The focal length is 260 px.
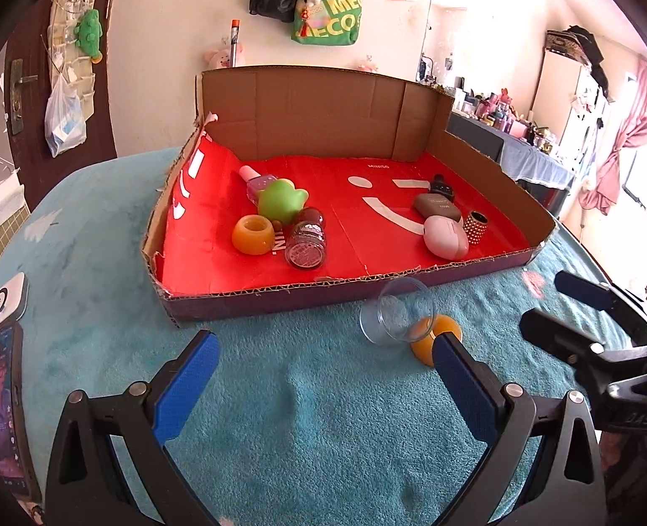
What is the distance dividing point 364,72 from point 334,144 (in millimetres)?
116

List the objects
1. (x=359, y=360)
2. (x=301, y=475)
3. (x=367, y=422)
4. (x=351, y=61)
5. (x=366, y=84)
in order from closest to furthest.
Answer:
(x=301, y=475) → (x=367, y=422) → (x=359, y=360) → (x=366, y=84) → (x=351, y=61)

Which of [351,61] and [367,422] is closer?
[367,422]

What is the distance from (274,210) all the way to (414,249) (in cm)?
13.0

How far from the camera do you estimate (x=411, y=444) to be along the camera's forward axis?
4.44 inches

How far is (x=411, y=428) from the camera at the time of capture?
12.0cm

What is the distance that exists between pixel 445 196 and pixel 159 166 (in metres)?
0.410

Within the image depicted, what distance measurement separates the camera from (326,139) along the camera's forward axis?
33.8 cm

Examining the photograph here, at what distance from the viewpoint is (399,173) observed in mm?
359

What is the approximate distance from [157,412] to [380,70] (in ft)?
4.921

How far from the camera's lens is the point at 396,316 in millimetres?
176

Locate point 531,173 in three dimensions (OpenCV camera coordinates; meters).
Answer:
(1.160, -0.496, 1.039)

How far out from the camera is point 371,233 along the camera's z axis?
9.38 inches

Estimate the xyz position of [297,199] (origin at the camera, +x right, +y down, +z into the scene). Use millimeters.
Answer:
(-22, -54, 218)

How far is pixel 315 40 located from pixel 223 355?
1.299 meters

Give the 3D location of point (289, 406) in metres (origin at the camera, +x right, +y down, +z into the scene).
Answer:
(-0.019, 0.078, 0.125)

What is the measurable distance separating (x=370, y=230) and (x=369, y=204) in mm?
49

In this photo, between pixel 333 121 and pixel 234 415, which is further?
pixel 333 121

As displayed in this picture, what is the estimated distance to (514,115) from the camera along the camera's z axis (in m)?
1.260

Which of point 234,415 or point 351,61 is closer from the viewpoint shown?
point 234,415

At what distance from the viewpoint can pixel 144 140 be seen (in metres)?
1.061

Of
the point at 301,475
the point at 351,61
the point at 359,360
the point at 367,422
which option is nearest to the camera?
the point at 301,475

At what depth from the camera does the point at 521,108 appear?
54.01 inches
